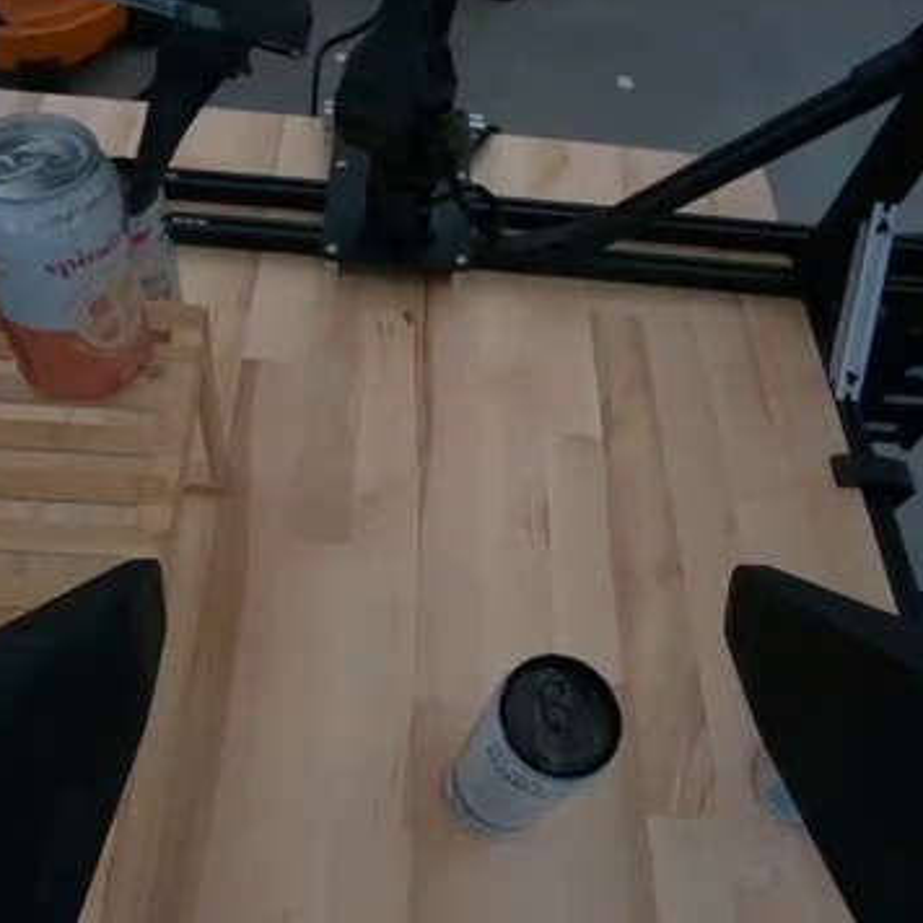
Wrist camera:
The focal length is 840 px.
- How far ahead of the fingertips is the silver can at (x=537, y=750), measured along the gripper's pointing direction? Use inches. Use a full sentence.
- In the gripper's forward direction, the gap from the tips to the silver can at (x=537, y=750) measures 7.6 in.
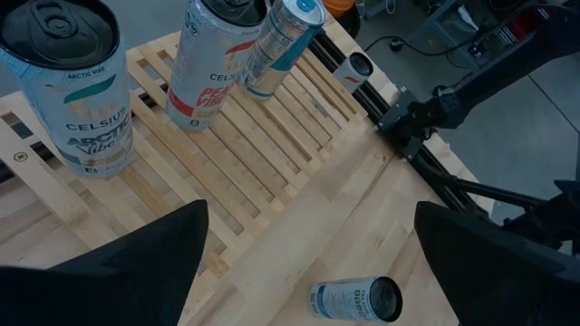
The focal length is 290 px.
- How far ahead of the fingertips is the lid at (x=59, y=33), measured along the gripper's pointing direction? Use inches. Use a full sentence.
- In the gripper's forward direction, the gap from the tips to the lid at (x=59, y=33) measures 2.5 in.
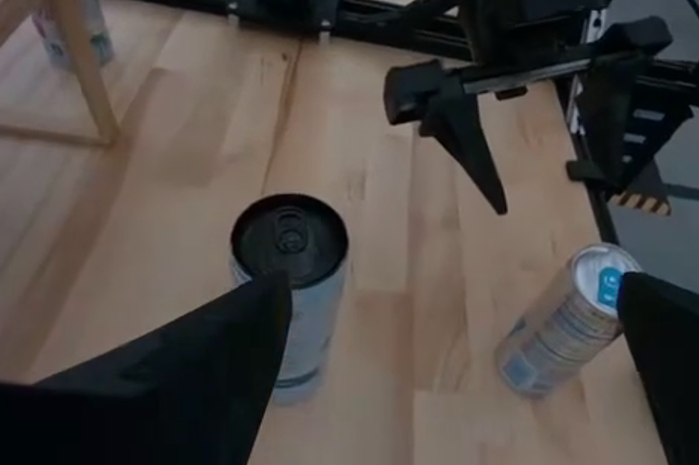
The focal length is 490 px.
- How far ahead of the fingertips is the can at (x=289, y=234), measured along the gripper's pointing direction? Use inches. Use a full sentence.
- In the gripper's forward direction, the gap from the tips to the can at (x=289, y=234) measures 4.6 in.
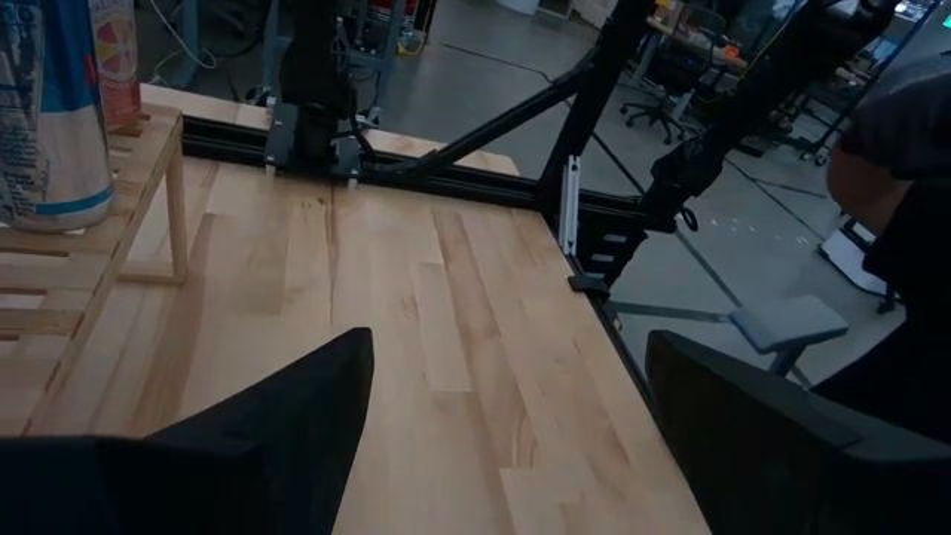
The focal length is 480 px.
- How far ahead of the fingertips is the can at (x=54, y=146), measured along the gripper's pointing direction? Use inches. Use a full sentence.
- In the gripper's forward direction, the gap from the tips to the can at (x=54, y=146) measures 4.9 in.
